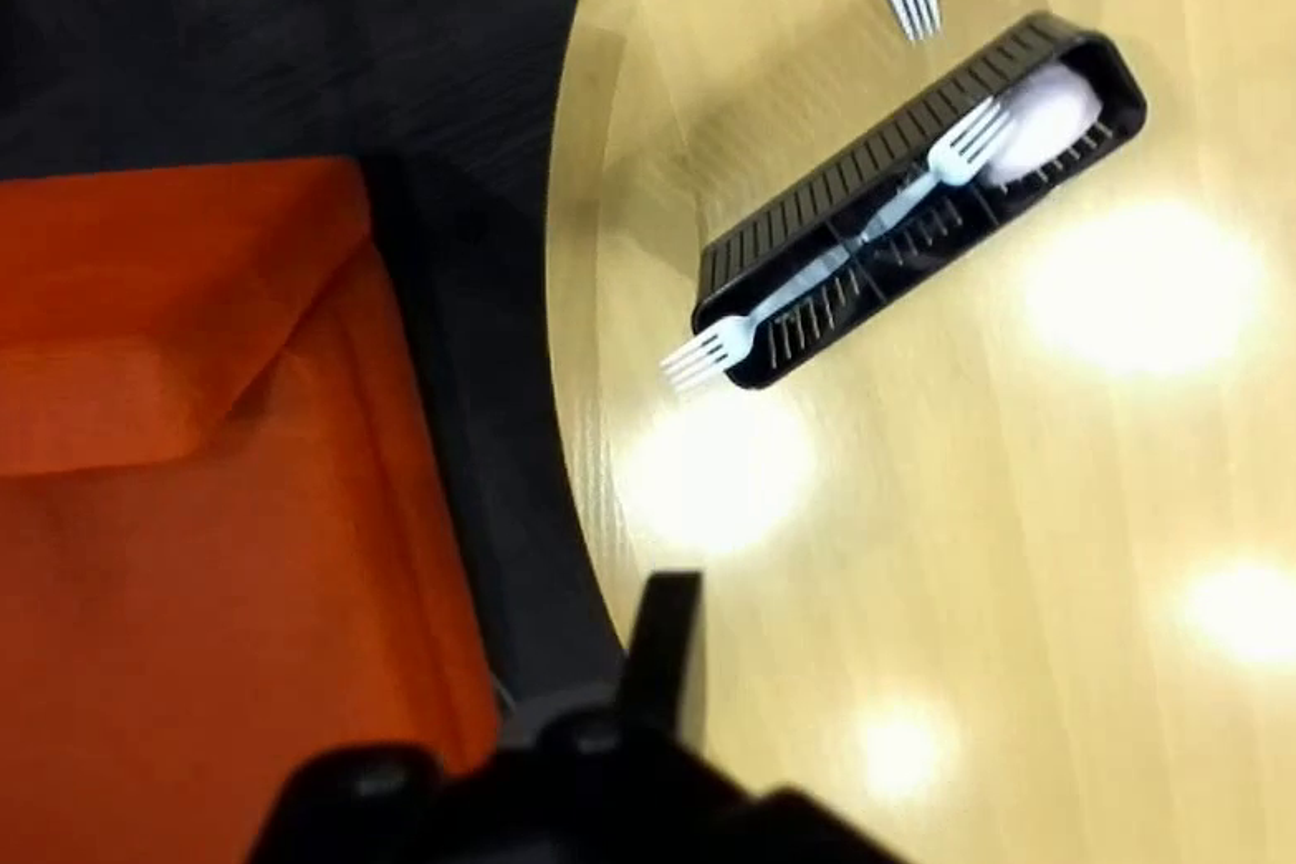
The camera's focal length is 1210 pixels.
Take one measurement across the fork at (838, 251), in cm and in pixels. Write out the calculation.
Physical span ≈ 25.4 cm
Edge pixels: (672, 386), (1011, 112)
Span in the image = √((1011 − 672)² + (386 − 112)²) = 436 px
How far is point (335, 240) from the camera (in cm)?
102.3
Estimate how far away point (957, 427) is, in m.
0.82
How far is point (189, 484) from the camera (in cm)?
92.1
